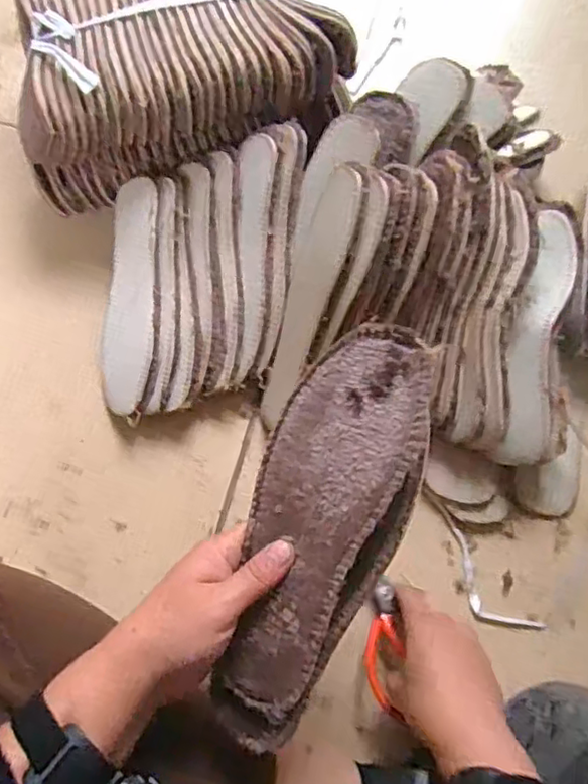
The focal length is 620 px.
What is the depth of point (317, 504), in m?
0.36
